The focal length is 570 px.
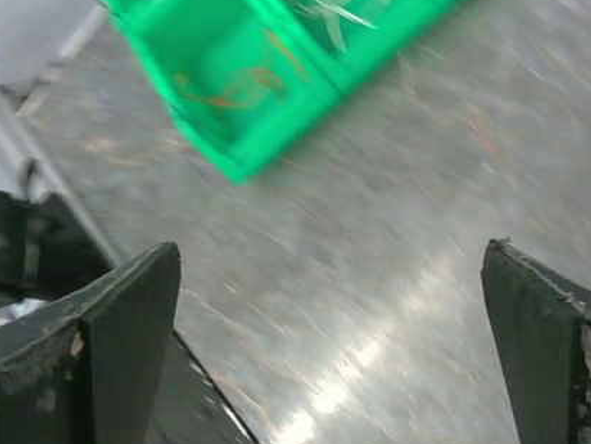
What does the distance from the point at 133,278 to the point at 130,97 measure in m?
0.541

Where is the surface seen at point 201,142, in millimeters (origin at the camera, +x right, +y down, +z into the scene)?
(-77, -67, 474)

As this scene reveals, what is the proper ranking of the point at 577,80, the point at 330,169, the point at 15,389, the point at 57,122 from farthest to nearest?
the point at 57,122, the point at 330,169, the point at 577,80, the point at 15,389

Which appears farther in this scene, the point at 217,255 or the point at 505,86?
the point at 217,255

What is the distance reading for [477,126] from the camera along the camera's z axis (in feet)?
1.434

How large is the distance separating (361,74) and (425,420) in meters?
0.273

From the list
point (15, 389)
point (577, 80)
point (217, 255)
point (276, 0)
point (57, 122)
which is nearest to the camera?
point (15, 389)

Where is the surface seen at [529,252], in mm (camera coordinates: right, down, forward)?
(170, 22, 399)

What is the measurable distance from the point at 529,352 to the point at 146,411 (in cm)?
8.4

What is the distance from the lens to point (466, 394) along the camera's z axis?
398 mm

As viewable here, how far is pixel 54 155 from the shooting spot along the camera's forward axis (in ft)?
2.150

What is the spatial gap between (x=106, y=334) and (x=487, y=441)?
34.9 centimetres

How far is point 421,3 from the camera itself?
44.1cm

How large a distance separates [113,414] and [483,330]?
0.340m

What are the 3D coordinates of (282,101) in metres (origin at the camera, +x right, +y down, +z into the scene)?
(-0.011, -0.112, 0.522)

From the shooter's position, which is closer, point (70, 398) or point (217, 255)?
point (70, 398)

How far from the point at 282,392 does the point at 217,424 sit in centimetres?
6.5

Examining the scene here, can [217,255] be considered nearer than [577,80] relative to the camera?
No

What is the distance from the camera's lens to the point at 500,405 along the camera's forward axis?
0.387 metres

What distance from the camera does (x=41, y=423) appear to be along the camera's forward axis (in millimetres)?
85

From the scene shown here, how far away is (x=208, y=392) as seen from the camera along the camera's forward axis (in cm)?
49.2

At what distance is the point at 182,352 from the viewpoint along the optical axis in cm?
51.3

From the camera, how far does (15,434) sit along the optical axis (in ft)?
0.256
